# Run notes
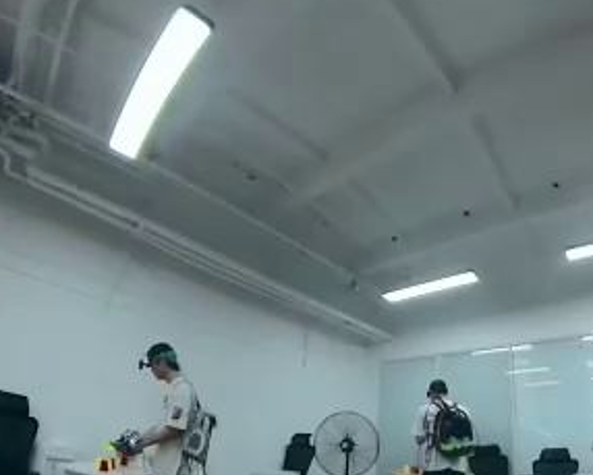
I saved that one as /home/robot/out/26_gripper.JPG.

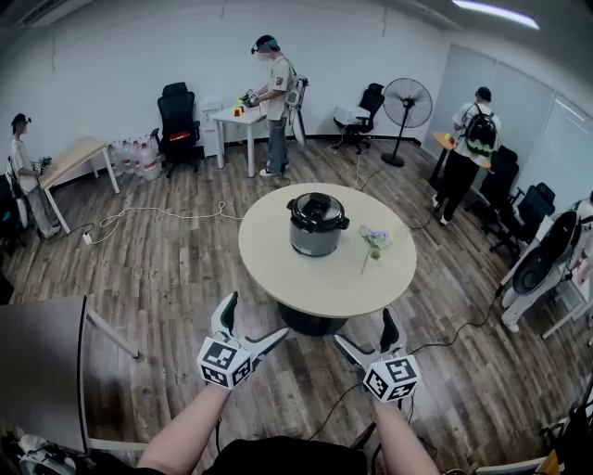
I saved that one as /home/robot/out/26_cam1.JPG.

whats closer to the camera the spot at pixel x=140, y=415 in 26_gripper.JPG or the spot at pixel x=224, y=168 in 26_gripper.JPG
The spot at pixel x=140, y=415 in 26_gripper.JPG
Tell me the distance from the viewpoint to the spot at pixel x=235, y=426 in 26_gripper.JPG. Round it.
3.4 metres
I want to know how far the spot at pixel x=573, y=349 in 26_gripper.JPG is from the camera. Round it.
2.6 metres
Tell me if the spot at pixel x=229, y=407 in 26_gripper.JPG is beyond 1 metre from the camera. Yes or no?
Yes
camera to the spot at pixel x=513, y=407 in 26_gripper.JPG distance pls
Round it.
2.8 metres
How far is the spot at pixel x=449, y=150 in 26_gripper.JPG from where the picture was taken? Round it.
3.0 metres
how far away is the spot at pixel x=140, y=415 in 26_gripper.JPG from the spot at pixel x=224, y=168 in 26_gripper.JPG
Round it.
2.7 metres
